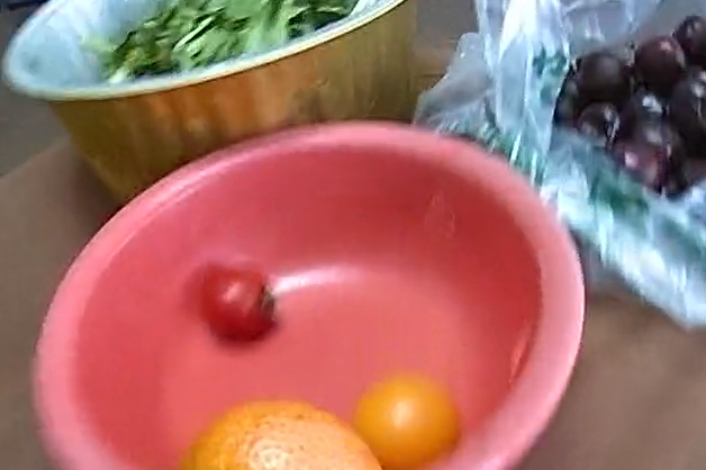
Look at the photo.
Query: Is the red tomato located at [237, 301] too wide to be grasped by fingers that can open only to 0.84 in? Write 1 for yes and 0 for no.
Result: 1
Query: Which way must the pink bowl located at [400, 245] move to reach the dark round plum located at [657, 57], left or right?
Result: Right.
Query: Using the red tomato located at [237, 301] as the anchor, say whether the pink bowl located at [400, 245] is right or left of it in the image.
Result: Right.
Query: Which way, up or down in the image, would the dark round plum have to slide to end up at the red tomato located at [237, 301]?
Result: Down.
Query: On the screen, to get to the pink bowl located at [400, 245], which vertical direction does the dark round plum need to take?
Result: Down.
